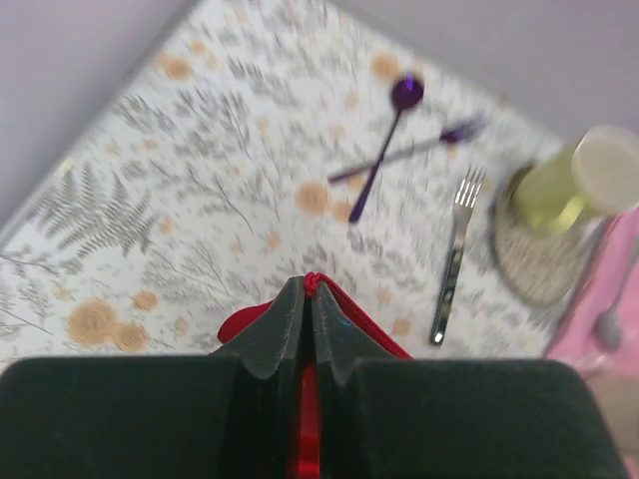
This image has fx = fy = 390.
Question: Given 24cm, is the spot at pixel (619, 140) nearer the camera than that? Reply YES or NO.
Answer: NO.

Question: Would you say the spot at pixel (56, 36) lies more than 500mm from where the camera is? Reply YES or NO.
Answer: NO.

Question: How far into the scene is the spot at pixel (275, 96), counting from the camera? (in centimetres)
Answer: 47.0cm.

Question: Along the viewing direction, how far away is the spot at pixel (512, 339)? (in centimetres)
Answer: 44.8cm.

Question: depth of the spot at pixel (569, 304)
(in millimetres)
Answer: 465mm.

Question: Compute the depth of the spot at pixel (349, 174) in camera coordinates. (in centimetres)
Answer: 46.3cm.

